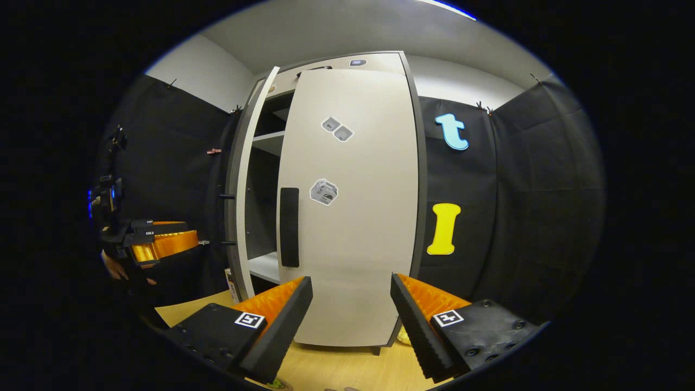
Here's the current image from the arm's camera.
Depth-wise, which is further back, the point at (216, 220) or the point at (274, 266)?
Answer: The point at (216, 220)
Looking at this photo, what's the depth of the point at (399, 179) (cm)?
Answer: ~28 centimetres
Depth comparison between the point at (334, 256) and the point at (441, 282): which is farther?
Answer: The point at (441, 282)
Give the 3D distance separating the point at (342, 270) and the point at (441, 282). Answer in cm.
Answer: ~82 centimetres
